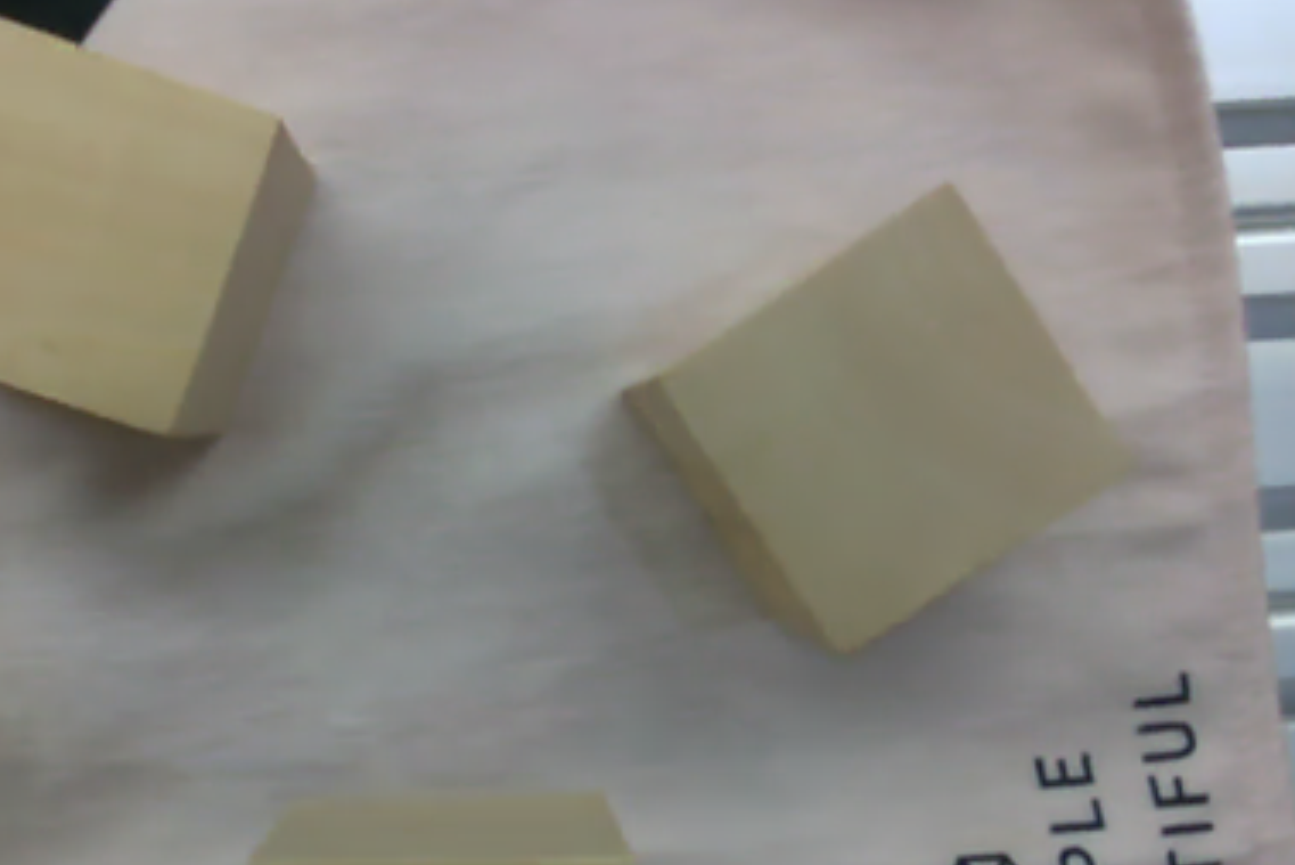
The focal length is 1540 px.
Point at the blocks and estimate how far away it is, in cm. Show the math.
Pixel: (76, 217)
Opposite edges: (24, 393), (135, 69)
Apparent size = sqrt((135 - 24)^2 + (393 - 69)^2) = 342 px
Actual size ≈ 5.8 cm
Depth = focal length * actual size / apparent size = 1540 * 5.8 / 342 = 26.1 cm
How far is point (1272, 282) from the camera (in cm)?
32.3
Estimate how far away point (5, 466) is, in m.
0.320
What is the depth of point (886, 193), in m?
0.317
